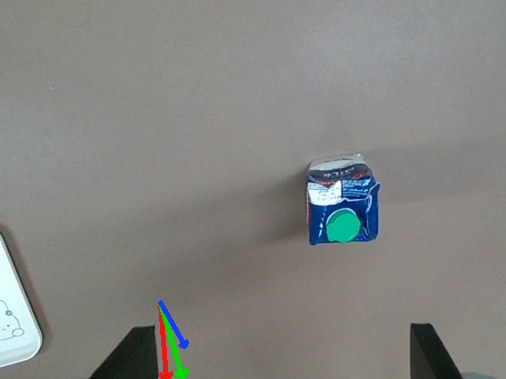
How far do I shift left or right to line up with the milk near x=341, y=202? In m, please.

right by 0.042

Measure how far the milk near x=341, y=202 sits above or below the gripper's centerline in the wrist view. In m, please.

up by 0.003

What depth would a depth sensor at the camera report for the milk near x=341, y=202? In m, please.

0.417

